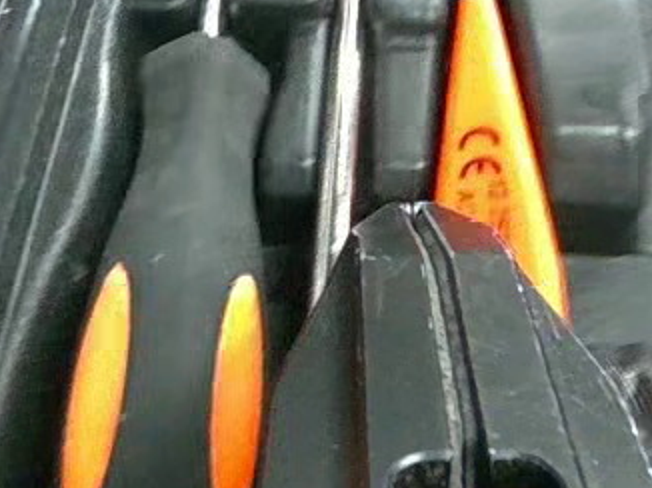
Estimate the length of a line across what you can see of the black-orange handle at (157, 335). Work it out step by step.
Physical span ≈ 2.1 cm
Opposite edges: (84, 327), (265, 347)
Span in the image = √((265 − 84)² + (347 − 327)²) = 182 px
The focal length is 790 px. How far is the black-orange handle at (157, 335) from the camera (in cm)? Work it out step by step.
Distance = focal length × physical span / span in the image = 790 × 2.1 / 182 = 9.1 cm
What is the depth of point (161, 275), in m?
0.091
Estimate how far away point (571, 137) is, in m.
0.109
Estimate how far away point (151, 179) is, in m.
0.102
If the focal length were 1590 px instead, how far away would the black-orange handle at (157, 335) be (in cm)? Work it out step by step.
Distance = focal length × physical span / span in the image = 1590 × 2.1 / 182 = 18.3 cm
